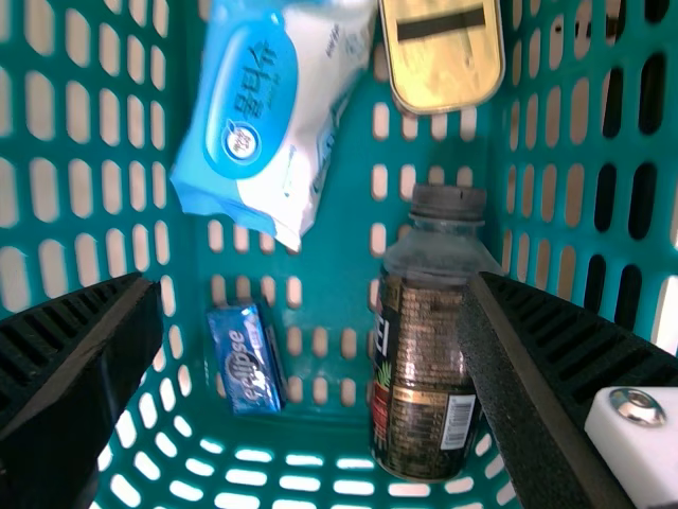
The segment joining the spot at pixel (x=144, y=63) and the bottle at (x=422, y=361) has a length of 0.22 m.
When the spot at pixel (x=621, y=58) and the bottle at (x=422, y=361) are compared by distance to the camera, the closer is the spot at pixel (x=621, y=58).
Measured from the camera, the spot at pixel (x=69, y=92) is 0.18 m away.
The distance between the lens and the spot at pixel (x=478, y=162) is 0.26 m.
